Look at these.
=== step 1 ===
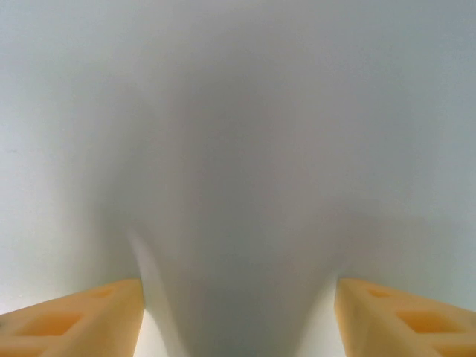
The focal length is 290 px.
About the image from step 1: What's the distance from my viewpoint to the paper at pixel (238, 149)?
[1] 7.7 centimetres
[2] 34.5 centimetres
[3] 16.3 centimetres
[1]
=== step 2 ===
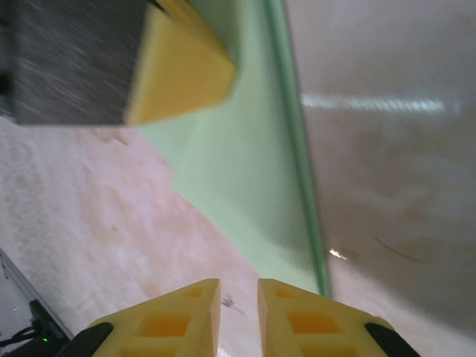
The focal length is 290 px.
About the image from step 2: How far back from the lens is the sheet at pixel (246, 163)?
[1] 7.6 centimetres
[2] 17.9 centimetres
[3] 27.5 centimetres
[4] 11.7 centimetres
[4]
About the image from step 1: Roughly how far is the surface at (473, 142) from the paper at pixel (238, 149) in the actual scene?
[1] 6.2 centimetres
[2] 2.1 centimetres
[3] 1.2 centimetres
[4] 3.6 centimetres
[1]
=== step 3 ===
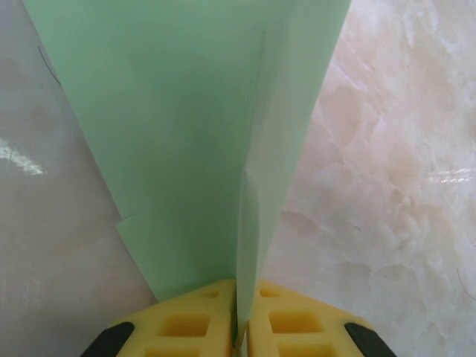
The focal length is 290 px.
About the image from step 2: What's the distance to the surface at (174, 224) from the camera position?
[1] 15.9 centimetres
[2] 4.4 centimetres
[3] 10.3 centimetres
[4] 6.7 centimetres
[1]
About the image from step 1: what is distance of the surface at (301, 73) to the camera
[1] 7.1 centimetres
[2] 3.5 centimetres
[1]
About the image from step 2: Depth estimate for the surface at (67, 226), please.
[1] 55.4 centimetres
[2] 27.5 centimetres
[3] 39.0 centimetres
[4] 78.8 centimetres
[2]
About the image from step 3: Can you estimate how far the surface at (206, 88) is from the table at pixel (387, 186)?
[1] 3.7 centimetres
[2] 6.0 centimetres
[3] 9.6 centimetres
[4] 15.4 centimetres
[3]
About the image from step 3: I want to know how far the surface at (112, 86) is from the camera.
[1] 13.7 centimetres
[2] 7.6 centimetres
[2]
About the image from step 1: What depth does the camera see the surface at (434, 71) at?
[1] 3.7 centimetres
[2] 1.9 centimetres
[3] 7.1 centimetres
[3]
